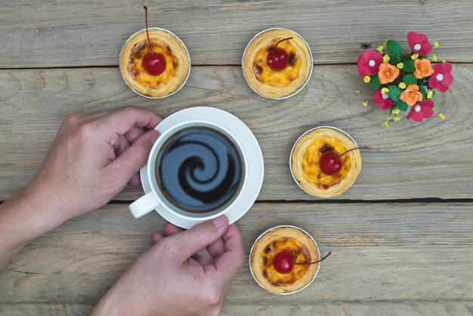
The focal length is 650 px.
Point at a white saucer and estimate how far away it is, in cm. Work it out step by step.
Position in the image: (244, 143)
Edges: (208, 108), (230, 223)
Size in the image = √((230 − 208)² + (223 − 108)²) = 117 px
True size ≈ 13.0 cm
Depth = focal length × true size / size in the image = 650 × 13.0 / 117 = 72.2 cm
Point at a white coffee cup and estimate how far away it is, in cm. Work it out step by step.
Position in the image: (159, 196)
Edges: (134, 215), (235, 137)
Size in the image = √((235 − 134)² + (215 − 137)²) = 128 px
True size ≈ 13.1 cm
Depth = focal length × true size / size in the image = 650 × 13.1 / 128 = 66.5 cm
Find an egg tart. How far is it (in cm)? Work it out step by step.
Position in the image: (312, 159)
Edges: (324, 127), (325, 196)
Size in the image = √((325 − 324)² + (196 − 127)²) = 69 px
True size ≈ 7.8 cm
Depth = focal length × true size / size in the image = 650 × 7.8 / 69 = 73.5 cm
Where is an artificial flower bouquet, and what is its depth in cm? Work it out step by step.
Position in the image: (405, 78)
Edges: (358, 58), (444, 91)
Size in the image = √((444 − 358)² + (91 − 58)²) = 92 px
True size ≈ 10.0 cm
Depth = focal length × true size / size in the image = 650 × 10.0 / 92 = 70.7 cm
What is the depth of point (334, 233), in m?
0.755
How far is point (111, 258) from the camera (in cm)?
75.8
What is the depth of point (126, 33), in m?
0.752
